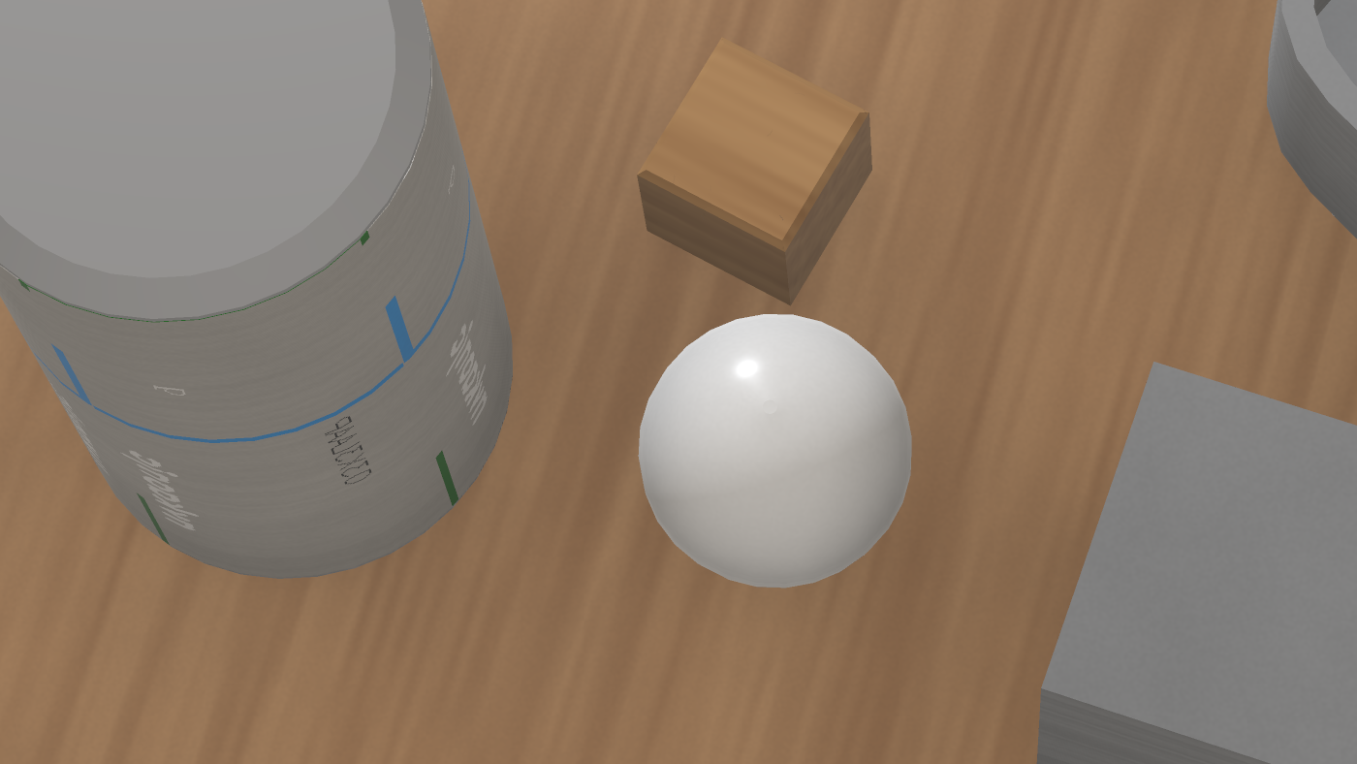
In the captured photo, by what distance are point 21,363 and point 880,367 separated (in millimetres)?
135

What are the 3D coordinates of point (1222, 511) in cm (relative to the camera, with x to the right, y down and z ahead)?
(7.5, 1.8, 64.0)

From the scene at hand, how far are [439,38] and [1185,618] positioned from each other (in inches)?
6.42

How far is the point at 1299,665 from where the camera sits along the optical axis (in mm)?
633

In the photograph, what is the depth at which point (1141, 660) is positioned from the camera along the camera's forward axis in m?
0.63

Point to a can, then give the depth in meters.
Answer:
(253,269), 0.584 meters

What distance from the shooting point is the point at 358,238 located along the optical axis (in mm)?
588

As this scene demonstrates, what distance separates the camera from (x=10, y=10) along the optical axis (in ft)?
1.96

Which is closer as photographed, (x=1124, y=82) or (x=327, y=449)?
(x=327, y=449)

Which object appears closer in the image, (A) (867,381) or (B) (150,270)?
(B) (150,270)

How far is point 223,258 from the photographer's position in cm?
58.3

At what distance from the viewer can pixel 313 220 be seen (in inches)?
23.01

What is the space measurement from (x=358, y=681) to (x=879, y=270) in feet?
0.33

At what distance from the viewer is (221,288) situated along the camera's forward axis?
1.916ft

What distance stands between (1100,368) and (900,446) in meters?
0.05

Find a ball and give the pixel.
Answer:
(775, 451)

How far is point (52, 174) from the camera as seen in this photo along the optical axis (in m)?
0.59

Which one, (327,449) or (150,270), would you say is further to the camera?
(327,449)

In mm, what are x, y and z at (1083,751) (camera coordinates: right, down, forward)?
(57, 52, 657)
